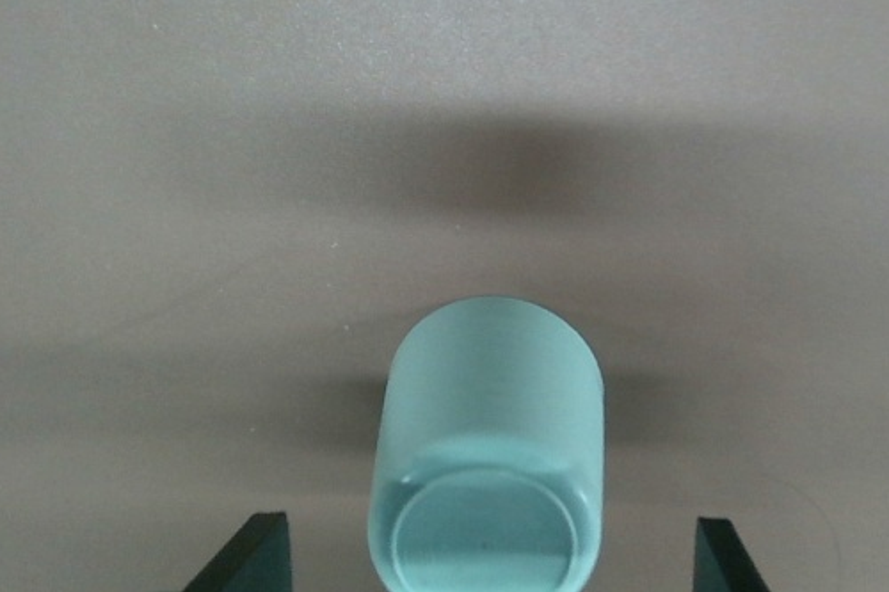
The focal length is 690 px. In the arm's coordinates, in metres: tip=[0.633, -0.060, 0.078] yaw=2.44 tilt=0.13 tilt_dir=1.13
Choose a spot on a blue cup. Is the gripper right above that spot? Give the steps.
Blue cup: pixel (488, 493)
Where the gripper would land: (499, 534)
Gap right in the picture ~ -0.003 m
Gap up in the picture ~ 0.011 m
Picture right, in the arm's axes = (cos(yaw), sin(yaw)) = (cos(2.44), sin(2.44)) = (-0.764, 0.645)
Picture up, in the arm's axes = (-sin(yaw), cos(yaw)) = (-0.645, -0.764)
Move = gap right * picture right + gap up * picture up = -0.003 * (-0.764, 0.645) + 0.011 * (-0.645, -0.764) = (-0.005, -0.010) m
Goal = tip + move = (0.633, -0.060) + (-0.005, -0.010) = (0.628, -0.070) m
Distance to move = sqrt((-0.005)**2 + (-0.010)**2) = 0.011 m
Lined up (within 0.02 m)? 0.011 < 0.02, so yes
